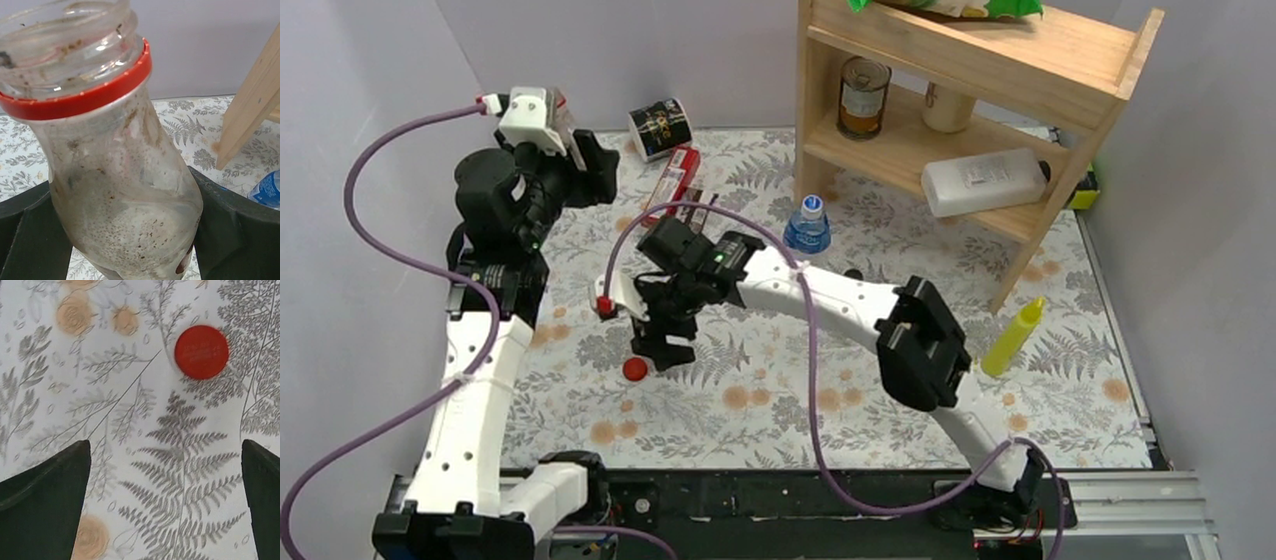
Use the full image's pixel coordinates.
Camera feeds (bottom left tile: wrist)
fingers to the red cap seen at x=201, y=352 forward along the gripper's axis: 9.9 cm
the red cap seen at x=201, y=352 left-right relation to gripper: Right
